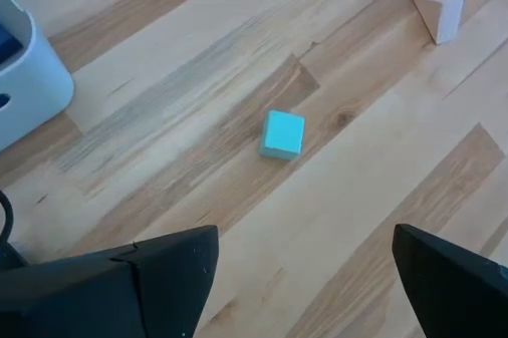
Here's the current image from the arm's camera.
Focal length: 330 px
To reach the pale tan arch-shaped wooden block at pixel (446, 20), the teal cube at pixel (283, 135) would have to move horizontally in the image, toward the right.
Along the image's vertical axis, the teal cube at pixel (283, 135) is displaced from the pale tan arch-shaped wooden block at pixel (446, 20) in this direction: down.
